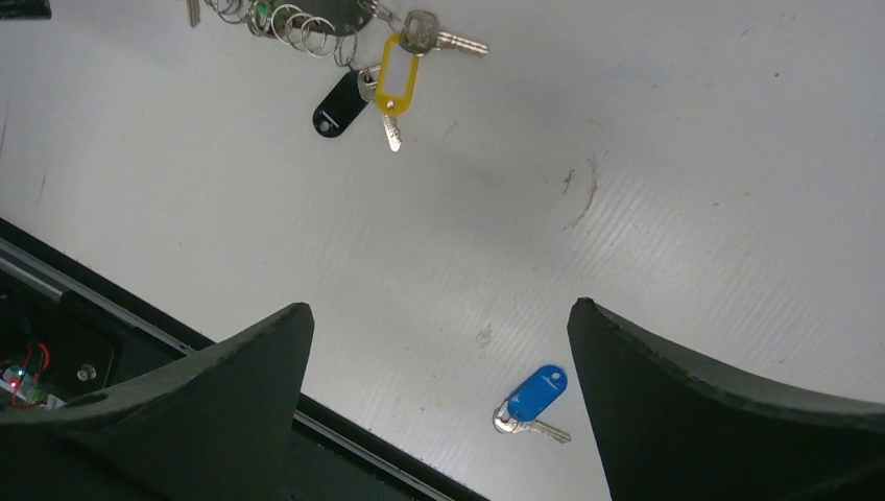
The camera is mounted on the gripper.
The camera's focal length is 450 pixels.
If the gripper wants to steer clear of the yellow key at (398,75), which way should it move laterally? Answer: right
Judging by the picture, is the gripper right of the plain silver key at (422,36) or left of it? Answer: right
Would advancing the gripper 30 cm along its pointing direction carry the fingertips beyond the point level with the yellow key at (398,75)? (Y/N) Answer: Y
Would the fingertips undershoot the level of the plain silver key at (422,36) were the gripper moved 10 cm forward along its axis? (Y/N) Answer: Y
